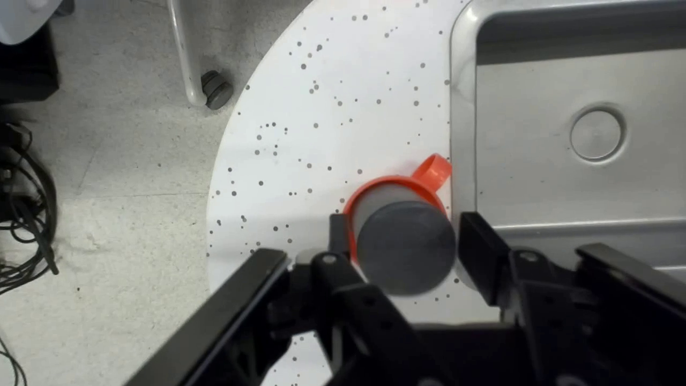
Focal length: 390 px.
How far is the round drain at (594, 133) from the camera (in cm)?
30.1
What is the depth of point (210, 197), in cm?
25.5
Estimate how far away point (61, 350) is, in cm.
92.4
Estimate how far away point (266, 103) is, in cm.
24.3
